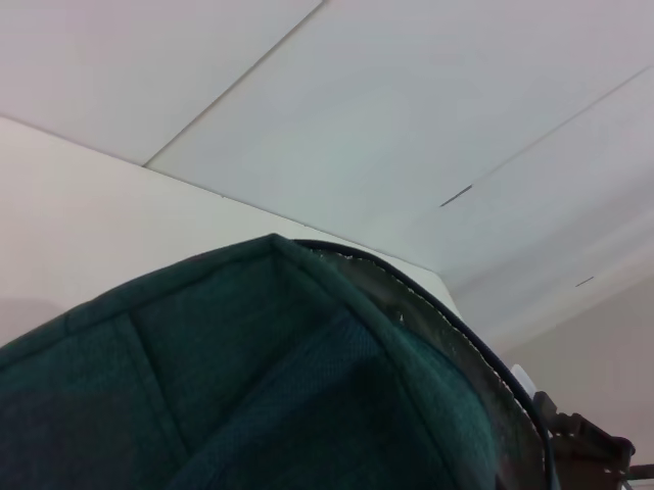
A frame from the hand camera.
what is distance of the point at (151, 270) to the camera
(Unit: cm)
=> about 43.9 cm
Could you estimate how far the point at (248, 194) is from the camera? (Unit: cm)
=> about 58.2 cm
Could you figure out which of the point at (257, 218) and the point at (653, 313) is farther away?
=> the point at (653, 313)
